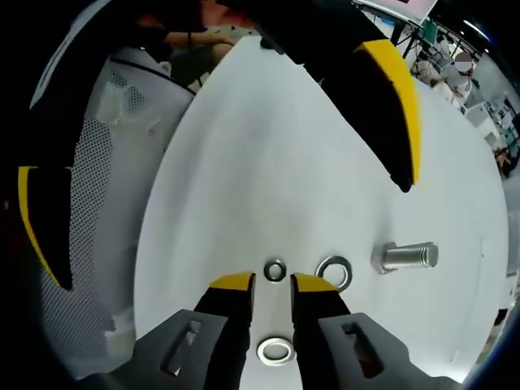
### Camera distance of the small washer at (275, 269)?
Its depth is about 0.134 m.

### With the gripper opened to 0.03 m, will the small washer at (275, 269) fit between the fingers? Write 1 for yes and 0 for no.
1

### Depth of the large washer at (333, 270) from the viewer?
Roughly 0.130 m from the viewpoint.

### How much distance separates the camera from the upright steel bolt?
Close to 0.092 m.

